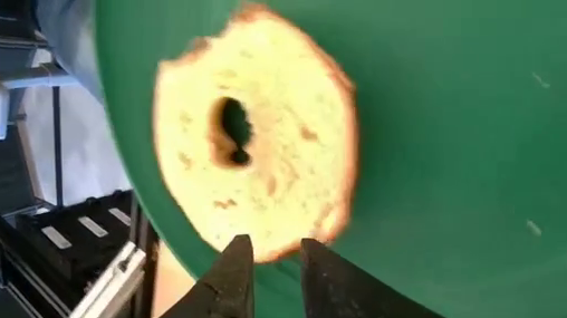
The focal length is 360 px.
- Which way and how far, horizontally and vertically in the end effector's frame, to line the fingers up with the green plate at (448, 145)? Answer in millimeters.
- right: 62 millimeters, up: 29 millimeters
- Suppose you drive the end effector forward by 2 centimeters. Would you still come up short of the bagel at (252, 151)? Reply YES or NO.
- YES
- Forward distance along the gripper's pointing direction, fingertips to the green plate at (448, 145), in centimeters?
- 3.1 centimeters
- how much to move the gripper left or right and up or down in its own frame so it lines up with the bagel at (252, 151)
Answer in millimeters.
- left: 8 millimeters, up: 25 millimeters
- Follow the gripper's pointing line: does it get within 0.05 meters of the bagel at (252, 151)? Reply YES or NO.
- YES
